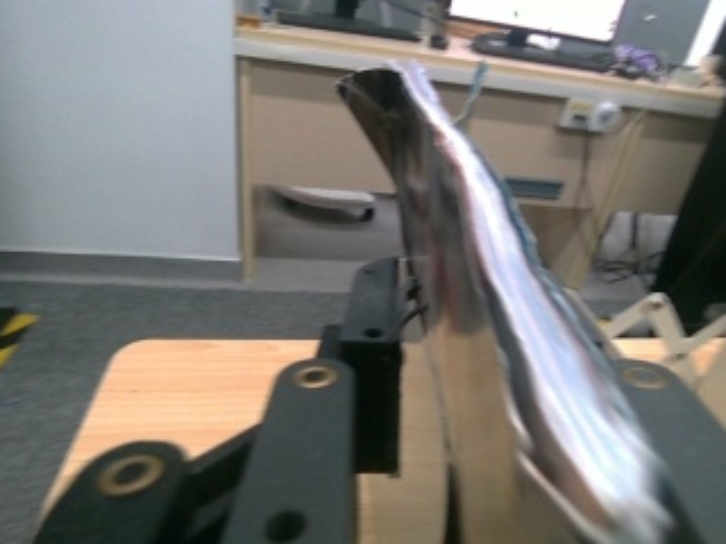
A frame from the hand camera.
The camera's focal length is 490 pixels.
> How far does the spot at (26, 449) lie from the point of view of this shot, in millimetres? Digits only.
1061
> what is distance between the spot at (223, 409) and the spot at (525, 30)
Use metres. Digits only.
1.790
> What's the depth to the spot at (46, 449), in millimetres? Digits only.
1064
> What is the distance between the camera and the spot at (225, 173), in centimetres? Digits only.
146.0
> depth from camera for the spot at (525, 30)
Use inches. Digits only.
67.6
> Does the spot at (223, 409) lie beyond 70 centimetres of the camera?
No
